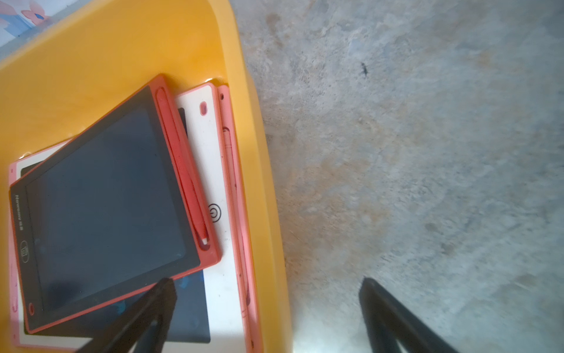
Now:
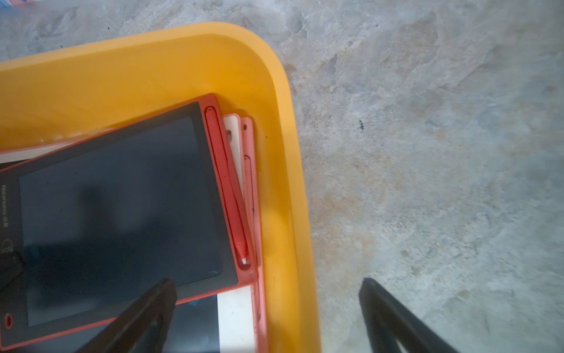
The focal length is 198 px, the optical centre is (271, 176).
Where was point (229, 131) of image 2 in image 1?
[204, 104]
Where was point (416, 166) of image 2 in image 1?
[445, 110]
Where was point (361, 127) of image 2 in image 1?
[364, 71]
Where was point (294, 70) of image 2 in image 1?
[278, 19]
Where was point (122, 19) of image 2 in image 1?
hidden
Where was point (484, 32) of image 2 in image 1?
out of view
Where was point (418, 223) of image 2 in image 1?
[450, 186]
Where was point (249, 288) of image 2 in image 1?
[240, 271]
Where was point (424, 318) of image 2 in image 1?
[462, 310]
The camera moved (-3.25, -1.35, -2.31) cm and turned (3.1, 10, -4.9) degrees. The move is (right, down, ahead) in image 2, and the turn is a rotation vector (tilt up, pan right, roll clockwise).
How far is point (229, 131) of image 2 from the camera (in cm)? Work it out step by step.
Match in image 1: (204, 104)
Lens distortion: small
With the camera's turn undone = (204, 104) rotated by (-3.1, -10, 4.9) degrees = (171, 104)
Shift in x = 171 − 229 = -58 px
Pixels from centre = 171 − 271 = -100 px
Depth = (focal length × move right − pixels from centre × move ahead) ÷ shift = (198 × (-3.25) − (-100) × (-2.31)) ÷ (-58) = (-643.5 − 231) ÷ (-58) = -874.5 ÷ (-58) = 15.1 cm
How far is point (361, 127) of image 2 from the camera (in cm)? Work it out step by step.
Match in image 1: (364, 71)
Lens distortion: small, but non-square pixels can throw off triangulation
Depth ≈ 16.3 cm
